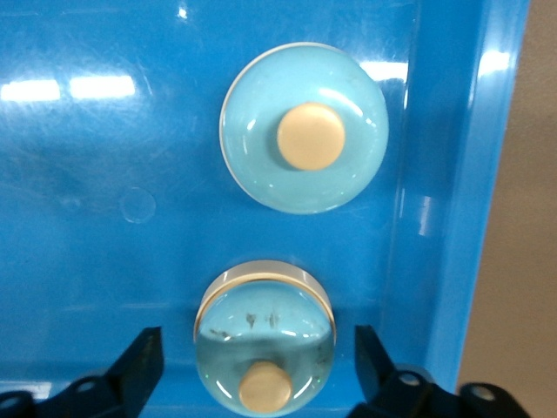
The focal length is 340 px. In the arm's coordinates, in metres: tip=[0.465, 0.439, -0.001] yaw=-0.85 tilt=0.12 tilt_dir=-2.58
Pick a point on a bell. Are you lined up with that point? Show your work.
Bell: pixel (265, 344)
Going straight down, the gripper lands at: (258, 333)
Offset right in the picture: about 0.006 m
Offset up in the picture: about 0.020 m (as if seen from straight overhead; perspective puts the point's pixel below the landing spot)
Picture right, in the arm's axes = (cos(yaw), sin(yaw)) = (cos(-0.85), sin(-0.85)) = (0.660, -0.751)
Picture up, in the arm's axes = (-sin(yaw), cos(yaw)) = (0.751, 0.660)
Move = offset right * picture right + offset up * picture up = 0.006 * (0.660, -0.751) + 0.020 * (0.751, 0.660) = (0.019, 0.009) m
Goal = tip + move = (0.465, 0.439) + (0.019, 0.009) = (0.484, 0.448) m
Length of the move = sqrt(0.019^2 + 0.009^2) = 0.021 m
Lined up (within 0.02 m)? 0.021 >= 0.02, so no
